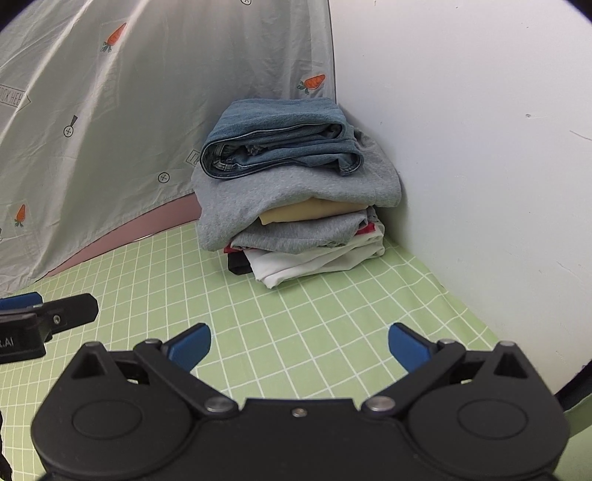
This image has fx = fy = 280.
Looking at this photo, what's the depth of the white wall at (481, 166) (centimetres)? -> It's about 28.0 cm away.
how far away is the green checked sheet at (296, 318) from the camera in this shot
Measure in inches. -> The green checked sheet at (296, 318) sits about 16.1 in away.
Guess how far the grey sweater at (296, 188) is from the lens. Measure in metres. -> Somewhere near 0.388 m.
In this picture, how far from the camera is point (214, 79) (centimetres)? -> That's 50.6 cm.
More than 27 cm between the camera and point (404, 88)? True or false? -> True
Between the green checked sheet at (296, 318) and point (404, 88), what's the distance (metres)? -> Looks like 0.397 m.
